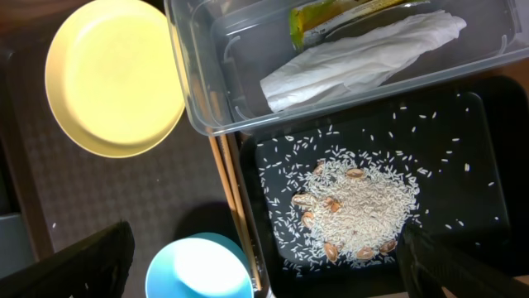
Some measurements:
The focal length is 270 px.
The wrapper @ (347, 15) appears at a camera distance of 26.5 cm.
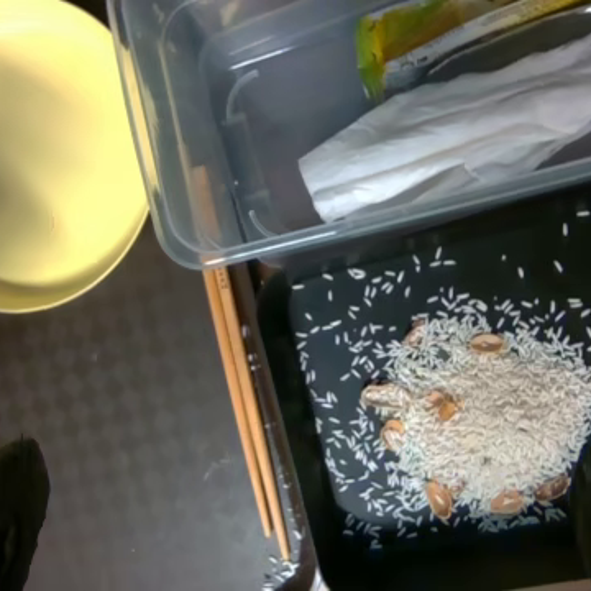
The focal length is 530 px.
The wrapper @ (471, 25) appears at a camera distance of 26.4 cm.
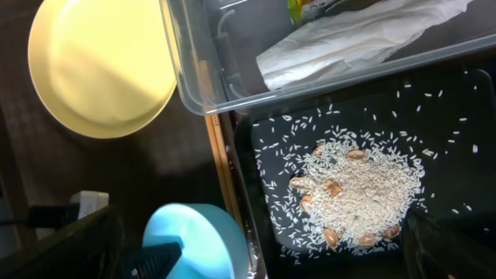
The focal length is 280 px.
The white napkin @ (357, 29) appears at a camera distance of 26.6 cm.
